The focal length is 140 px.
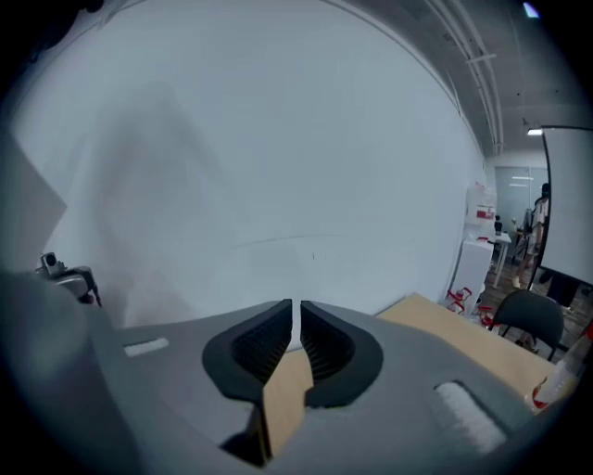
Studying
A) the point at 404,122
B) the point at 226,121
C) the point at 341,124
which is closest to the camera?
the point at 226,121

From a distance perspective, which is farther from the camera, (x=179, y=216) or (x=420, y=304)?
(x=420, y=304)

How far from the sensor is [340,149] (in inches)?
11.49

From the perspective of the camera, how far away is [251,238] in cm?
26.6

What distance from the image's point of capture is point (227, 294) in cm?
26.6

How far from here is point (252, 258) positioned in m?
0.27

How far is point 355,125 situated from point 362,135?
0.108 ft

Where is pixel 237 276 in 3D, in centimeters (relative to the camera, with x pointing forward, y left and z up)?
(26.8, 12.3, -8.6)

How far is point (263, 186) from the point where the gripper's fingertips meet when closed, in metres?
0.22

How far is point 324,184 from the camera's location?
294mm

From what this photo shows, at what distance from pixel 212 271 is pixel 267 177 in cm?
21.4

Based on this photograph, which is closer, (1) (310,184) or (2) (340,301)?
(1) (310,184)

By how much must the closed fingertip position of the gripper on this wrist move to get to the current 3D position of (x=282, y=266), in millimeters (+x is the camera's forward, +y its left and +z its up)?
(190, 26, -17)

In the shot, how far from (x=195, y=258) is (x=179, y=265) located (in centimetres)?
3.9

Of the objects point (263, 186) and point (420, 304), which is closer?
point (263, 186)

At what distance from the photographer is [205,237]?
236 millimetres

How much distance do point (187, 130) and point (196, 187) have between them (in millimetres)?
117

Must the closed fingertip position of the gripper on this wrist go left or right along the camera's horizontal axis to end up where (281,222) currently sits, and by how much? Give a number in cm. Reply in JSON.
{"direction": "left", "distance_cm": 2.6}

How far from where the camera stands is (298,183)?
10.88 inches

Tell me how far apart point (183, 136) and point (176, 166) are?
0.194 feet

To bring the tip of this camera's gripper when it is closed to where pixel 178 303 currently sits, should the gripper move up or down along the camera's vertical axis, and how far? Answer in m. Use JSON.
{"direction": "down", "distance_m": 0.099}

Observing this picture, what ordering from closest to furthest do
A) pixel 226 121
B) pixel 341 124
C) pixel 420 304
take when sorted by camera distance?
pixel 226 121
pixel 341 124
pixel 420 304

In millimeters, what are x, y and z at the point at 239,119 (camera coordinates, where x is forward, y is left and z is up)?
(214, 112, 222)

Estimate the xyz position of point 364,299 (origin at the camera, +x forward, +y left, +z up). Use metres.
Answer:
(0.406, -0.218, -0.211)

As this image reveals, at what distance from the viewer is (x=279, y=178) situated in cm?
26.2

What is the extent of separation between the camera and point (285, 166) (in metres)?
0.26

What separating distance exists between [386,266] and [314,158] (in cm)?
40.2
